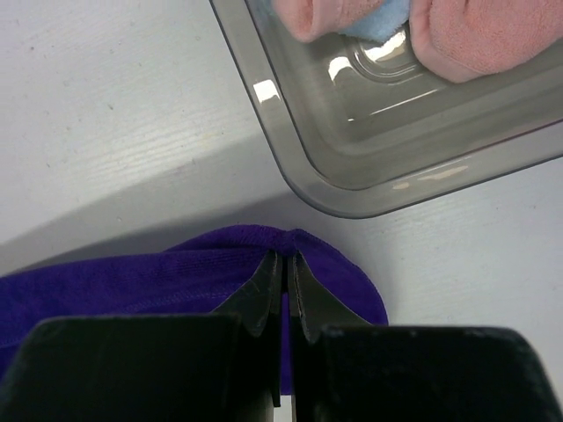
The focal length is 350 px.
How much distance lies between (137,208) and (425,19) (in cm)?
25.7

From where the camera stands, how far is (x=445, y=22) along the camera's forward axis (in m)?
0.206

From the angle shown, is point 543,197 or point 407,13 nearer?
point 407,13

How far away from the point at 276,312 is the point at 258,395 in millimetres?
25

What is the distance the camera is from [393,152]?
25.6 centimetres

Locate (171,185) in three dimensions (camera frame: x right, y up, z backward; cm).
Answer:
(-9.7, 2.6, -28.6)

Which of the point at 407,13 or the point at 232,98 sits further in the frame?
the point at 232,98

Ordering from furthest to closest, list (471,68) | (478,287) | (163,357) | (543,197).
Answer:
(478,287) > (543,197) > (471,68) > (163,357)

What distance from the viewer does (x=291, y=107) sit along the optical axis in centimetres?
17.7

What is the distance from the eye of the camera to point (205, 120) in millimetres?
267

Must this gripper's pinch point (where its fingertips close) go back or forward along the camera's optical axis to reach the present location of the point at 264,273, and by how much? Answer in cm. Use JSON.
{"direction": "back", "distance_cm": 3.7}

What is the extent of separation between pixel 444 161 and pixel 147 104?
0.220 m

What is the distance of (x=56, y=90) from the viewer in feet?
0.900

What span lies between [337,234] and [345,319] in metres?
0.204

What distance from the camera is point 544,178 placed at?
24.8 cm

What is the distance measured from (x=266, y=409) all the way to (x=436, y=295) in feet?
0.821

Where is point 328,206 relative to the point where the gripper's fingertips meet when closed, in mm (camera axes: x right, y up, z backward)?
(23, 23, -34)

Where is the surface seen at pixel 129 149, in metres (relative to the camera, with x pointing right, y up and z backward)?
(-0.130, 0.055, -0.281)

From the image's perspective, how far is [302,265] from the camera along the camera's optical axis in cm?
12.0

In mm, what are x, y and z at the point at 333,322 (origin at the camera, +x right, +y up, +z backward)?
(10, -23, -76)

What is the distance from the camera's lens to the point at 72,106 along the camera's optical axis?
27.7 cm

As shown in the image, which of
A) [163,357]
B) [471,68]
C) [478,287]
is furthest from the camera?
[478,287]

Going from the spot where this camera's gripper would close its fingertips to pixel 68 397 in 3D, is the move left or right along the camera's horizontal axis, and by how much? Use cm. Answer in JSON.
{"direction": "left", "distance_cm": 1.7}

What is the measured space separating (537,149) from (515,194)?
0.344ft

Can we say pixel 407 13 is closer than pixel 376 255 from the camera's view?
Yes

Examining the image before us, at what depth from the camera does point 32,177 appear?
300 mm

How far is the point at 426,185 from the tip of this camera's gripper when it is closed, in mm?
81
